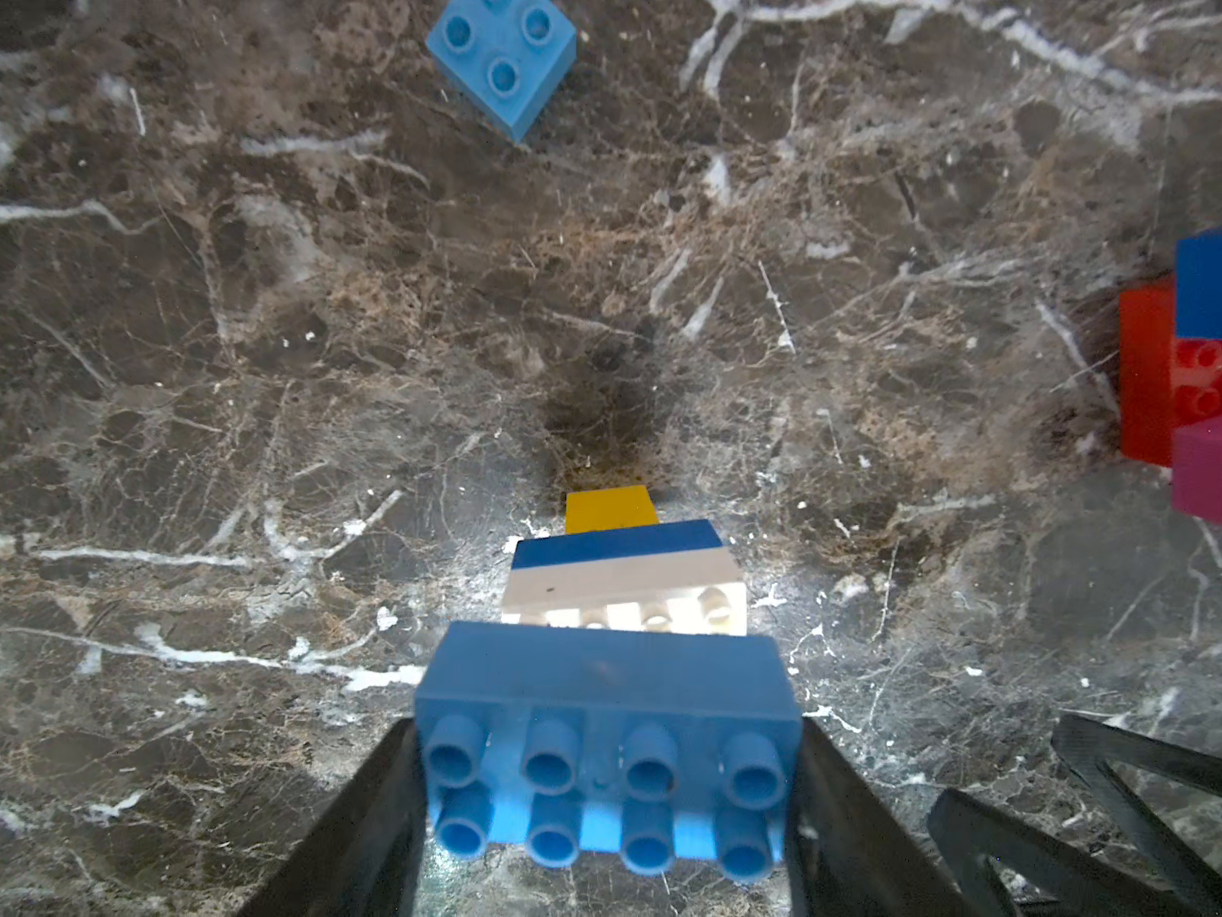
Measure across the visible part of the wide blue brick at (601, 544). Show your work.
Actual span ≈ 6.2 cm
Edge pixels: (514, 554), (715, 532)
Span in the image = sqrt((715 - 514)^2 + (554 - 532)^2) = 202 px
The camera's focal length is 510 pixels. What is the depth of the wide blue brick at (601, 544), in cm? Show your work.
Distance from the camera = focal length * actual span / span in the image = 510 * 6.2 / 202 = 15.7 cm
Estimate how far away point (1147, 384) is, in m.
0.20
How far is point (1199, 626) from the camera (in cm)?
23.8
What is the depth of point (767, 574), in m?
0.22
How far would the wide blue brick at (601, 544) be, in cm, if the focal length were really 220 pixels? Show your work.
Distance from the camera = focal length * actual span / span in the image = 220 * 6.2 / 202 = 6.8 cm
